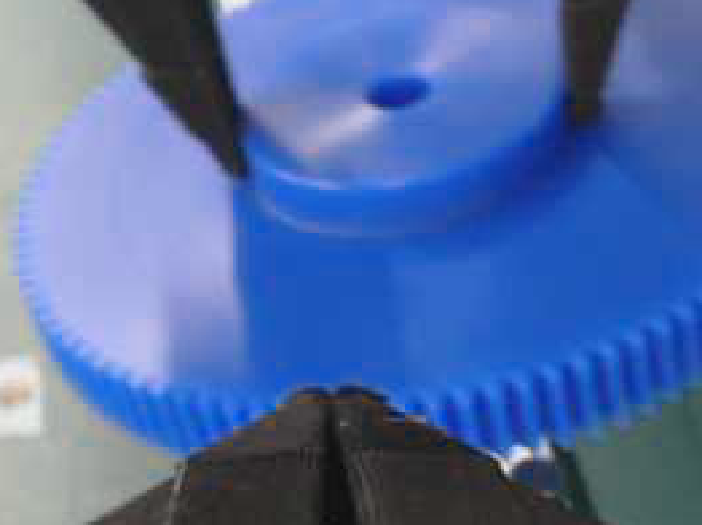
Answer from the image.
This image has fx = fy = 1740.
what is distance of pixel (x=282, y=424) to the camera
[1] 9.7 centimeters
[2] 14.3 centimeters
2
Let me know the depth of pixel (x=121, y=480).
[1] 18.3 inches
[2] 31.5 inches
1
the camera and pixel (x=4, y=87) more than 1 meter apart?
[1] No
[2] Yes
1
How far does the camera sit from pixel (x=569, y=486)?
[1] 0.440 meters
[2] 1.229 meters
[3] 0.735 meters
1
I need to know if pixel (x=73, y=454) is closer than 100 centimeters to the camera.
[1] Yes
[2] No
1
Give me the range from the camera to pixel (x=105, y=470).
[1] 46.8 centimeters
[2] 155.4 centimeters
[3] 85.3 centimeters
1
